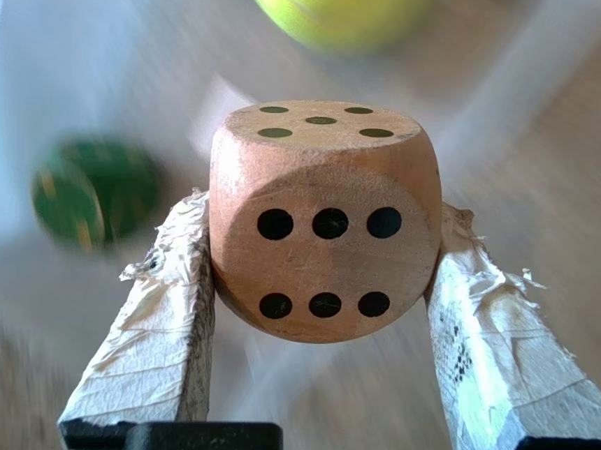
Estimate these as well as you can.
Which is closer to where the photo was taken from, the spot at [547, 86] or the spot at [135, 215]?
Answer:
the spot at [547, 86]
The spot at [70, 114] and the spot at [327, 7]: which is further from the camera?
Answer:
the spot at [70, 114]
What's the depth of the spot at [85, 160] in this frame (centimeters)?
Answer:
about 22.0 cm
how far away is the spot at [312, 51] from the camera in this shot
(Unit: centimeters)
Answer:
about 22.0 cm
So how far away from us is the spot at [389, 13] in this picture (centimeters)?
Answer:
about 16.2 cm
